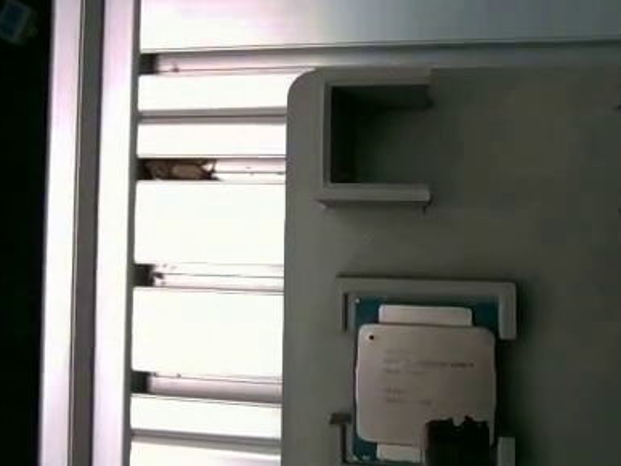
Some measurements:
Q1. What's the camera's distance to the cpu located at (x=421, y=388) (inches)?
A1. 8in

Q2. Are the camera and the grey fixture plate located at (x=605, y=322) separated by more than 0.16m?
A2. Yes

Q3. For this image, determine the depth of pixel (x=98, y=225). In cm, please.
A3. 24cm

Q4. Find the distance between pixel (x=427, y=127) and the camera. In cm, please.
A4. 21cm

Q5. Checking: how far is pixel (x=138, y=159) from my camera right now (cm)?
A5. 24cm

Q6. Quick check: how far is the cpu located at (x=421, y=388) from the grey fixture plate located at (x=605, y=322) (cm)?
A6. 6cm

